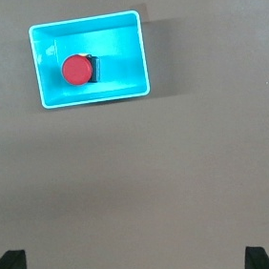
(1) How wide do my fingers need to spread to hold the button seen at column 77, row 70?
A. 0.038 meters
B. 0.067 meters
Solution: A.
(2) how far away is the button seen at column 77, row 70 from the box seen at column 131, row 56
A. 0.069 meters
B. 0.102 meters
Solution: B.
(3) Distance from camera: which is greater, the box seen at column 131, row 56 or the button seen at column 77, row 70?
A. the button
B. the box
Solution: B.
